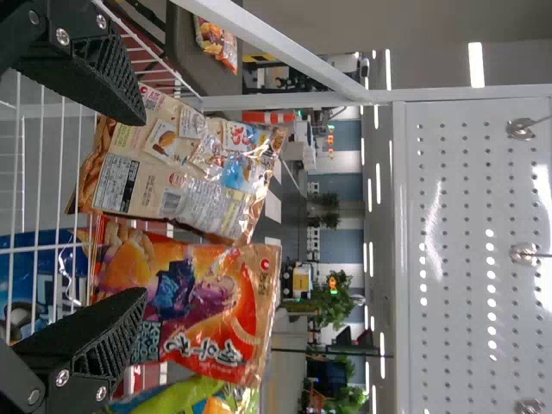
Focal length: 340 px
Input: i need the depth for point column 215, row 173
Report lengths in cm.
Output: It's about 38.5 cm away.
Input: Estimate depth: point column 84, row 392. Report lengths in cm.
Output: About 9.6 cm.
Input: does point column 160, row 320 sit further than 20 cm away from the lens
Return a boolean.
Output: true
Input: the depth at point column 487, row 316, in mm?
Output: I'd estimate 393 mm.
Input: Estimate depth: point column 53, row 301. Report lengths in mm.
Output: That's 393 mm.
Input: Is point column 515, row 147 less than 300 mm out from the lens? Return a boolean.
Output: false
